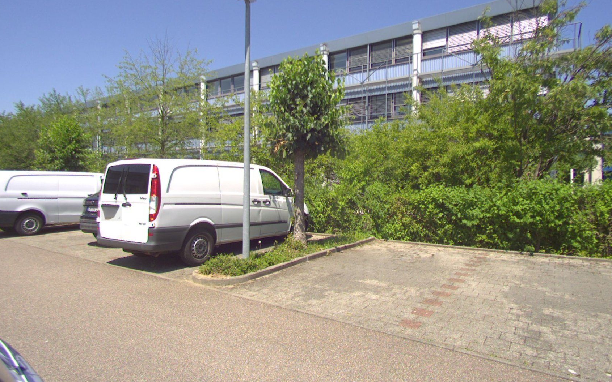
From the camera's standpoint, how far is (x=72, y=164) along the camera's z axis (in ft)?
43.5

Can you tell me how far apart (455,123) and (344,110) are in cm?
398

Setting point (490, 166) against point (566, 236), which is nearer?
point (566, 236)

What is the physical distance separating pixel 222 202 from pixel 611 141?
947 centimetres

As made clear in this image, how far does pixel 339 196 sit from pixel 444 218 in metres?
2.77

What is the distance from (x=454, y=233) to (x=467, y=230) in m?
0.29

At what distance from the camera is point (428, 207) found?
8.50 meters

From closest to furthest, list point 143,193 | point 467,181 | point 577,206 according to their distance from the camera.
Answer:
point 143,193
point 577,206
point 467,181

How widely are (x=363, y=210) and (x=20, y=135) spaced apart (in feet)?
98.5

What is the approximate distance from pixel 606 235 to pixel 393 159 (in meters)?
5.18

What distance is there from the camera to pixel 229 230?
22.9 feet

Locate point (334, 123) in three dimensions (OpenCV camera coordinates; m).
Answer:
(0.57, -1.30, 7.18)

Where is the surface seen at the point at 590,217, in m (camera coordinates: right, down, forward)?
(5.36, 0.48, 6.91)

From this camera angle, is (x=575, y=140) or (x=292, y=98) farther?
(x=575, y=140)

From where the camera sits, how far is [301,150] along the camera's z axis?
7069 millimetres

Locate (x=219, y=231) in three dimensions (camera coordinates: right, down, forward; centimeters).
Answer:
(-162, 74, 676)

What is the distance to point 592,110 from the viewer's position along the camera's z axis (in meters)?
8.54

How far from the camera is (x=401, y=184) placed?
10960 millimetres

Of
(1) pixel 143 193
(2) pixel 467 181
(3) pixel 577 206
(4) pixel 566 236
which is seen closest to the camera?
(1) pixel 143 193

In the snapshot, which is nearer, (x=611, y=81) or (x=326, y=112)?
(x=326, y=112)

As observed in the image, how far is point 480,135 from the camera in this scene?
926 cm

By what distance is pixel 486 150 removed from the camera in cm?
929

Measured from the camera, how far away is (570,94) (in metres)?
7.37
